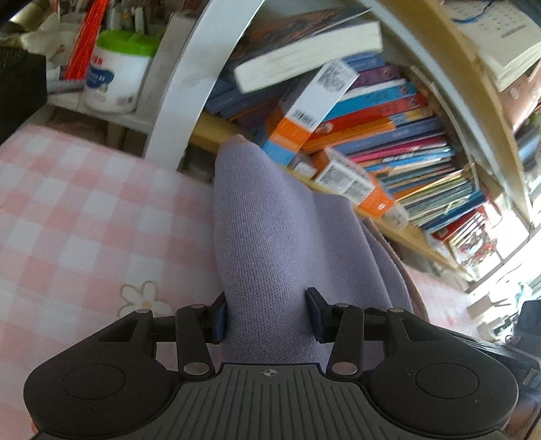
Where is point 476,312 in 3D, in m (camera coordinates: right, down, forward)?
(0.577, 0.224, 0.512)

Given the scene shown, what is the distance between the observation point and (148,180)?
218mm

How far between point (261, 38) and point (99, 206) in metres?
0.24

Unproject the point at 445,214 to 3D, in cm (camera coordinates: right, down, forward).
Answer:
(41.5, -4.5, 49.9)

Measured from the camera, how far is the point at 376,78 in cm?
27.1

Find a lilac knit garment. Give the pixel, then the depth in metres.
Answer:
(270, 220), 0.148 metres

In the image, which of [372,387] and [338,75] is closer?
[372,387]

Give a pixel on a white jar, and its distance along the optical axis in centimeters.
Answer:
(115, 78), 20.7 centimeters

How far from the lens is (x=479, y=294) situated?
0.60 meters

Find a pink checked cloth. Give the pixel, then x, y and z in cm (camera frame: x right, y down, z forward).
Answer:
[84,220], at (-14.1, -1.0, 15.4)

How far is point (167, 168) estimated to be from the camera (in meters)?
0.24

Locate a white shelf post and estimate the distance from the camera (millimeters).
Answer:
(189, 84), 187 millimeters

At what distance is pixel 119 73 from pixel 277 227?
0.843ft

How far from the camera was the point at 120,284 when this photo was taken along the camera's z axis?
144 mm

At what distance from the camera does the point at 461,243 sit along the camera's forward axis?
0.57 metres

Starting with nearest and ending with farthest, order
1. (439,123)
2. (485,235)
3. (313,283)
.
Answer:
(313,283) < (439,123) < (485,235)

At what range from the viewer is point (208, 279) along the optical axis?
0.19m

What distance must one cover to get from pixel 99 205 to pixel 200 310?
0.14m

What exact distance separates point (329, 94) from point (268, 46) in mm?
87

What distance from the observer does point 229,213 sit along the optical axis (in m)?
0.14

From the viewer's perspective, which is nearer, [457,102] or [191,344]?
[191,344]
